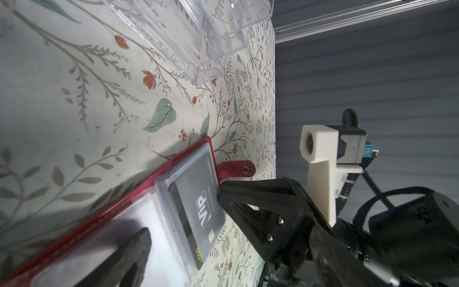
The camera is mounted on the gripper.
the red card holder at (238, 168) left/right of gripper = right
TCP to the red card holder along tool axis (centimeters) = 9.5
